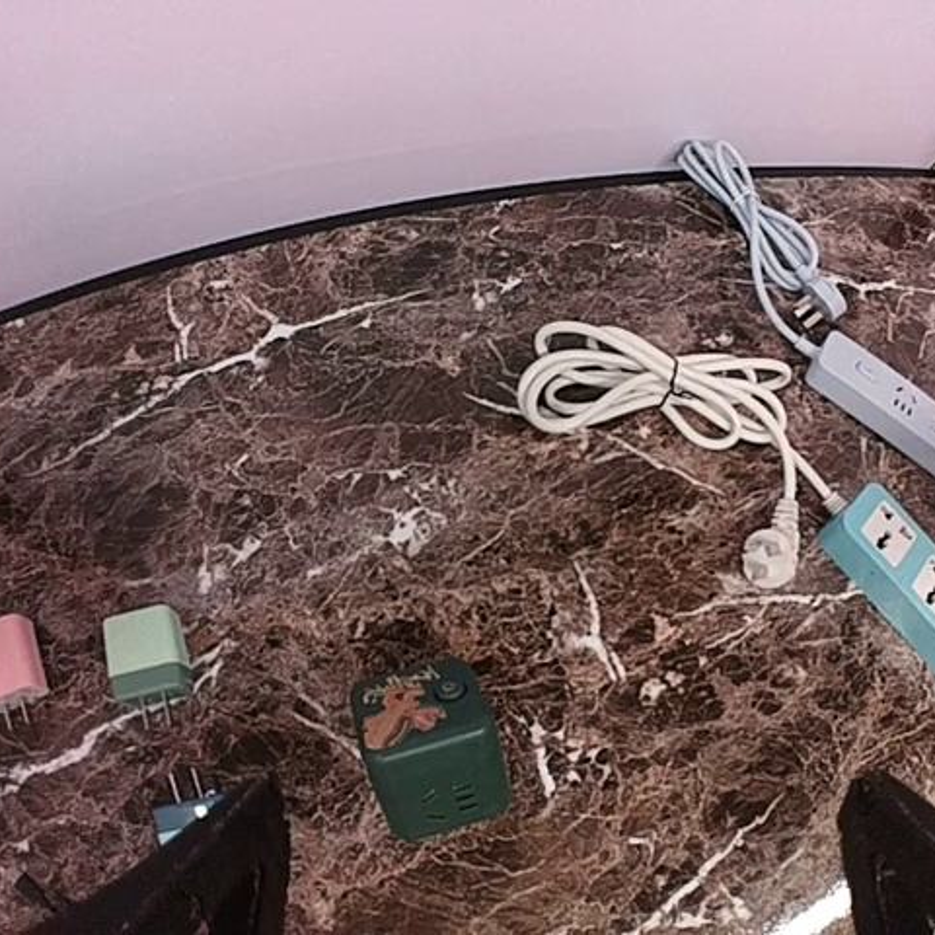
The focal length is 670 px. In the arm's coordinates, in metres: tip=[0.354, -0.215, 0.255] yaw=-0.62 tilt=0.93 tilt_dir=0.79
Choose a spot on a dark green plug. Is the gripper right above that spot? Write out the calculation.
Dark green plug: pixel (429, 741)
Where the gripper would land: (480, 809)
Error right in the picture ≈ -0.022 m
Error up in the picture ≈ 0.027 m
Picture right, in the arm's axes = (cos(yaw), sin(yaw)) = (cos(-0.62), sin(-0.62)) = (0.814, -0.581)
Picture up, in the arm's axes = (-sin(yaw), cos(yaw)) = (0.581, 0.814)
Move = error right × picture right + error up × picture up = -0.022 × (0.814, -0.581) + 0.027 × (0.581, 0.814) = (-0.002, 0.035) m
Target = tip + move = (0.354, -0.215) + (-0.002, 0.035) = (0.352, -0.180) m
Length of the move = √((-0.002)² + 0.035²) = 0.035 m
Lined up (within 0.02 m)? 0.035 ≥ 0.02, so no
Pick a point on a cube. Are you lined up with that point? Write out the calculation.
Cube: pixel (149, 657)
Where the gripper would land: (480, 809)
Error right in the picture ≈ -0.166 m
Error up in the picture ≈ 0.057 m
Picture right, in the arm's axes = (cos(yaw), sin(yaw)) = (cos(-0.62), sin(-0.62)) = (0.814, -0.581)
Picture up, in the arm's axes = (-sin(yaw), cos(yaw)) = (0.581, 0.814)
Move = error right × picture right + error up × picture up = -0.166 × (0.814, -0.581) + 0.057 × (0.581, 0.814) = (-0.102, 0.143) m
Target = tip + move = (0.354, -0.215) + (-0.102, 0.143) = (0.252, -0.072) m
Length of the move = √((-0.102)² + 0.143²) = 0.176 m
Lined up (within 0.02 m)? 0.176 ≥ 0.02, so no
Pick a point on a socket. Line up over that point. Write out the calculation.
Socket: pixel (879, 398)
Where the gripper would land: (480, 809)
Error right in the picture ≈ 0.273 m
Error up in the picture ≈ 0.255 m
Picture right, in the arm's axes = (cos(yaw), sin(yaw)) = (cos(-0.62), sin(-0.62)) = (0.814, -0.581)
Picture up, in the arm's axes = (-sin(yaw), cos(yaw)) = (0.581, 0.814)
Move = error right × picture right + error up × picture up = 0.273 × (0.814, -0.581) + 0.255 × (0.581, 0.814) = (0.370, 0.049) m
Target = tip + move = (0.354, -0.215) + (0.370, 0.049) = (0.724, -0.166) m
Length of the move = √(0.370² + 0.049²) = 0.373 m
Lined up before the move (within 0.02 m)? 0.373 ≥ 0.02, so no
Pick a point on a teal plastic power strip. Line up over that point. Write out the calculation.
Teal plastic power strip: pixel (879, 546)
Where the gripper would land: (480, 809)
Error right in the picture ≈ 0.241 m
Error up in the picture ≈ 0.141 m
Picture right, in the arm's axes = (cos(yaw), sin(yaw)) = (cos(-0.62), sin(-0.62)) = (0.814, -0.581)
Picture up, in the arm's axes = (-sin(yaw), cos(yaw)) = (0.581, 0.814)
Move = error right × picture right + error up × picture up = 0.241 × (0.814, -0.581) + 0.141 × (0.581, 0.814) = (0.278, -0.025) m
Target = tip + move = (0.354, -0.215) + (0.278, -0.025) = (0.632, -0.240) m
Length of the move = √(0.278² + (-0.025)²) = 0.279 m
Lined up before the move (within 0.02 m)? 0.279 ≥ 0.02, so no
